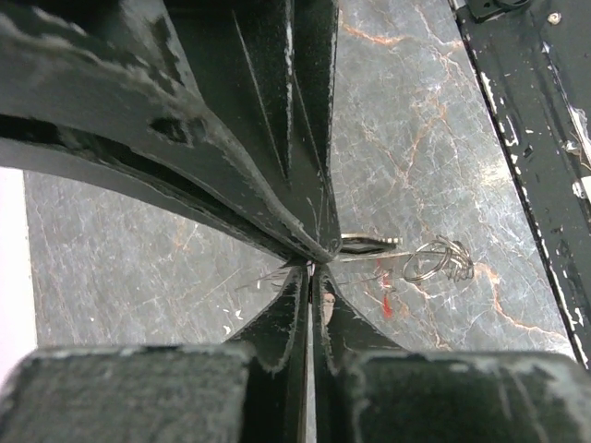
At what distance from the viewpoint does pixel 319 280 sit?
0.126m

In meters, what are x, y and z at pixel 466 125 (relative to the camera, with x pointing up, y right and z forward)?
(0.096, 0.173, 0.393)

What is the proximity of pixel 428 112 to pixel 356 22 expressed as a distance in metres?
0.143

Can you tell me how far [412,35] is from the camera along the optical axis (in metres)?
0.428

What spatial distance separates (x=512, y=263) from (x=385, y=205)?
13.5 centimetres

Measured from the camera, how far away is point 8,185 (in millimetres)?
695

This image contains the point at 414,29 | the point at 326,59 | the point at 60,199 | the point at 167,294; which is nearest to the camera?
the point at 326,59

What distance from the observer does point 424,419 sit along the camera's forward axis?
0.030 meters

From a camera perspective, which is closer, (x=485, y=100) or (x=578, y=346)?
(x=578, y=346)

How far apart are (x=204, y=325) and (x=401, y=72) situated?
0.378 metres

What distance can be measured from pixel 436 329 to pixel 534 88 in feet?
0.823

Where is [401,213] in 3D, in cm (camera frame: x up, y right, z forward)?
(0.8, 11.1, 41.2)

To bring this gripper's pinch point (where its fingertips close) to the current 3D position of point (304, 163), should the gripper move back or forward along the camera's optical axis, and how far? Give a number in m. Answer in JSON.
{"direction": "back", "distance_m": 0.039}

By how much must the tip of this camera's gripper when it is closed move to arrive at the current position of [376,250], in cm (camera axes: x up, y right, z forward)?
(-1.2, 8.0, 27.0)

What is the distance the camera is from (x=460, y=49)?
40.4 cm

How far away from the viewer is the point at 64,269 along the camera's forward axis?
624 millimetres

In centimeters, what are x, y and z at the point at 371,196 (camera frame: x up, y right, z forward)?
(2.7, 8.2, 42.8)

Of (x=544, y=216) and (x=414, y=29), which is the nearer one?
(x=544, y=216)

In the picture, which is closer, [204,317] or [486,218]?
[486,218]

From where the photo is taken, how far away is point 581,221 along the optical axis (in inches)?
13.42

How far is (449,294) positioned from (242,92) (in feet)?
1.156

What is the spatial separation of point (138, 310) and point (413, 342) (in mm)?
367

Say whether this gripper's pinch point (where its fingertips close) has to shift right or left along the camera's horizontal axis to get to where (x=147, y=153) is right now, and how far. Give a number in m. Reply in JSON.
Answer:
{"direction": "left", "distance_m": 0.033}

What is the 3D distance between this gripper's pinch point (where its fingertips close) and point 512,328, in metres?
0.295

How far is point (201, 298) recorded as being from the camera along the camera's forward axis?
50.9 cm

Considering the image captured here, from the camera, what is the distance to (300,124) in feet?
0.362

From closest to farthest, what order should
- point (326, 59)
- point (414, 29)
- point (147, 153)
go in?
point (147, 153) → point (326, 59) → point (414, 29)
